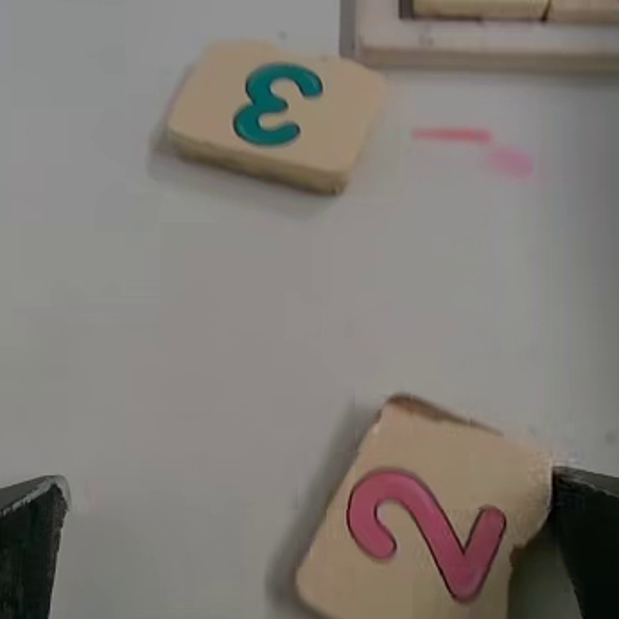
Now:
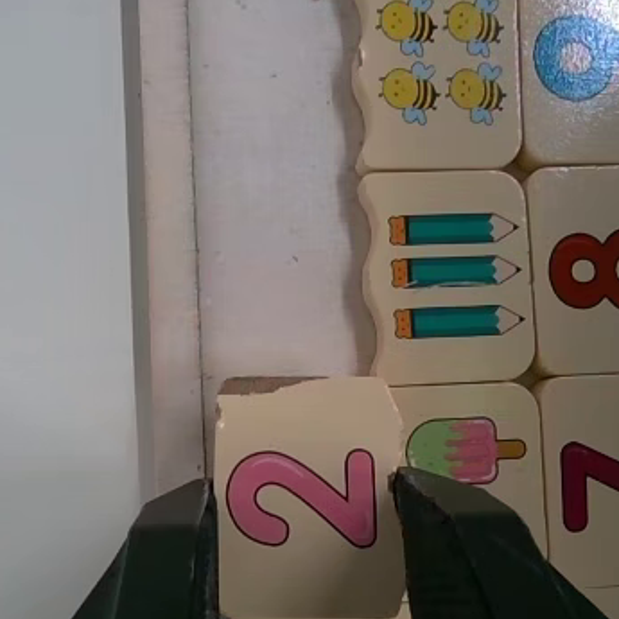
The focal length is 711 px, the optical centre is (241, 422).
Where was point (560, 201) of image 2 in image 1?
out of view
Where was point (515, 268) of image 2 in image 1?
out of view
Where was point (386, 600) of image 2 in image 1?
on the gripper
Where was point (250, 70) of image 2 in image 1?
out of view
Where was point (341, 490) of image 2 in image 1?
moved
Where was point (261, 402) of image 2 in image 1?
moved
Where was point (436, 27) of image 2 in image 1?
out of view
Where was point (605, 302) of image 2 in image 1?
out of view
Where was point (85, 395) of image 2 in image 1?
out of view
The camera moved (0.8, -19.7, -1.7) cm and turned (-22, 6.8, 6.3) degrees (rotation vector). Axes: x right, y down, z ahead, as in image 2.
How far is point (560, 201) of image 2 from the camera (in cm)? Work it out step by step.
In image 1: out of view, so can't triangulate
Depth: about 12.0 cm
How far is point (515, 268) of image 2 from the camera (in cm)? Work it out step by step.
In image 1: out of view, so can't triangulate
Depth: about 11.9 cm
